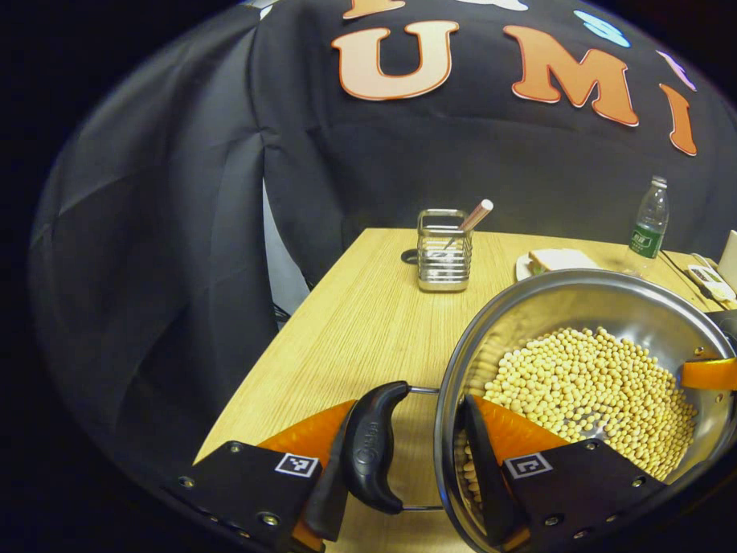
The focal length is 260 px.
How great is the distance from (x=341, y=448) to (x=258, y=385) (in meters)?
0.162

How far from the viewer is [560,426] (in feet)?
0.361

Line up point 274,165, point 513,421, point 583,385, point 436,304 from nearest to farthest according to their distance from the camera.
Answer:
point 513,421 → point 583,385 → point 436,304 → point 274,165

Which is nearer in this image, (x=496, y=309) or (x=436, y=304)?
(x=496, y=309)

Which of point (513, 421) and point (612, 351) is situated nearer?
point (513, 421)

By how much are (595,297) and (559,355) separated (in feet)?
0.224

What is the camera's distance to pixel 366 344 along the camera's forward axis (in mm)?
247

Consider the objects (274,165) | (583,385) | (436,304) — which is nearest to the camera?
(583,385)

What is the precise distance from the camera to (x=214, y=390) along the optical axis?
0.516 meters

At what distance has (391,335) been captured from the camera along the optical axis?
255 millimetres

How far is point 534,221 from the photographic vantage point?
0.472m

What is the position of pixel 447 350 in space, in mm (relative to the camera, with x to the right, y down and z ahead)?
(74, 80, 228)

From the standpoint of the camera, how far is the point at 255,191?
57.2 cm

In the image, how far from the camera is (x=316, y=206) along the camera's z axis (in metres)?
0.630

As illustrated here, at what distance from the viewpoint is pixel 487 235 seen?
18.44 inches

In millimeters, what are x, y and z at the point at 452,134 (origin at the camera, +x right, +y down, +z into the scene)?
(159, -335, 435)

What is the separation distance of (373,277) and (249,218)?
1.340 feet

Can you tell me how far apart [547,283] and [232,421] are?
11.58 inches

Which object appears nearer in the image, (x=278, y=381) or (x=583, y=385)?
(x=583, y=385)

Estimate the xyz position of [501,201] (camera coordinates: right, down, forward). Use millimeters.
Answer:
(279, -187, 477)

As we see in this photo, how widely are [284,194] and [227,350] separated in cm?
47.0

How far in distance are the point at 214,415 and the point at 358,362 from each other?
60.5 centimetres

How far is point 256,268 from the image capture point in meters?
0.621
